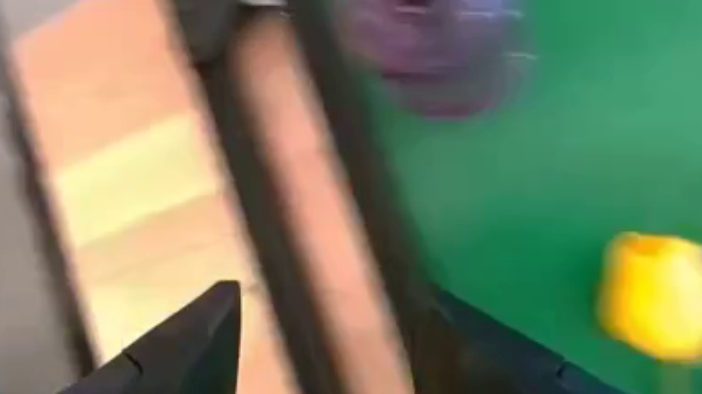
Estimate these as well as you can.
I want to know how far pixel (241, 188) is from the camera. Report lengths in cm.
29.0
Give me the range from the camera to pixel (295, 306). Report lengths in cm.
28.9
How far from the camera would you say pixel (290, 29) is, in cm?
29.4
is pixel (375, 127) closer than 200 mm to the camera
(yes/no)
no
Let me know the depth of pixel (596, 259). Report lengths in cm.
26.5
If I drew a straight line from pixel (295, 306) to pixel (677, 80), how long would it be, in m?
0.192
